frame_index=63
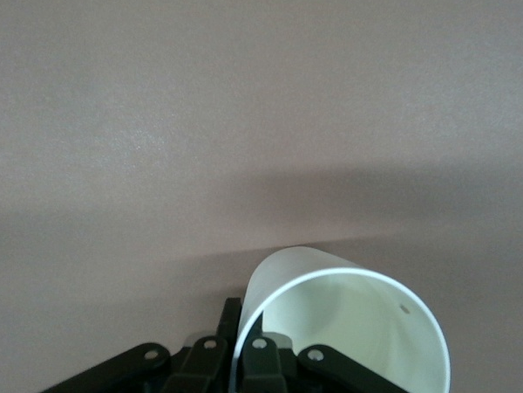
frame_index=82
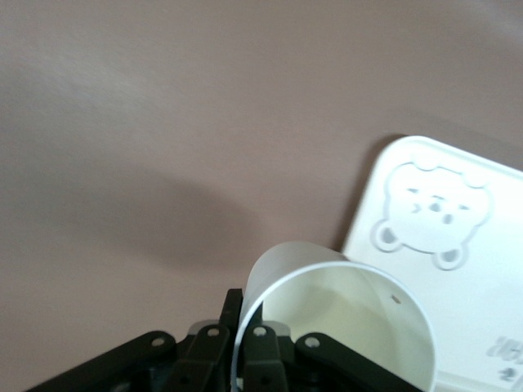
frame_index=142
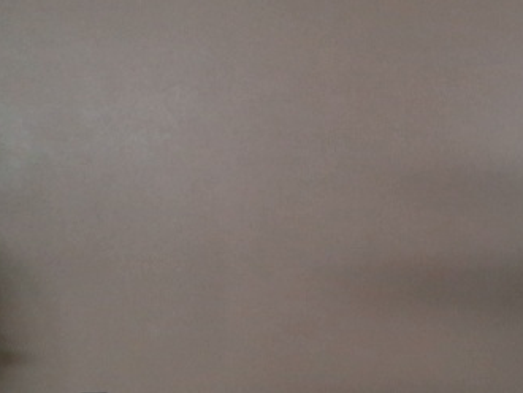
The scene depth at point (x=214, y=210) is 0.528 m.
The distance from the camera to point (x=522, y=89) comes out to 0.501 m.
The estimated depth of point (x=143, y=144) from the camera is 0.530 m.
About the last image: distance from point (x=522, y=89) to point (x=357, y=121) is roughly 0.144 m
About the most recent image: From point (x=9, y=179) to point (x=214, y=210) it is 0.173 m.
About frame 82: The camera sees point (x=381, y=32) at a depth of 0.257 m.
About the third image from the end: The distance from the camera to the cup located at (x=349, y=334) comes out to 0.183 m.
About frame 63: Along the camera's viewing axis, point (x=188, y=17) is 0.183 m out.
